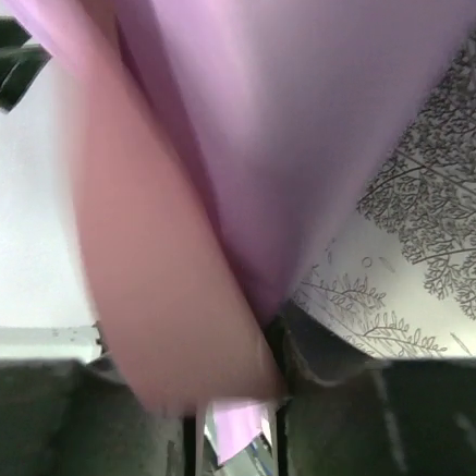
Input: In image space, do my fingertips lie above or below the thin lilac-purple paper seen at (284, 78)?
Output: Below.
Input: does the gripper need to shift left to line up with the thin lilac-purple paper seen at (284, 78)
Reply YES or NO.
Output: NO.
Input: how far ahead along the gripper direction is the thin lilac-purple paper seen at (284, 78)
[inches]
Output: 0.3
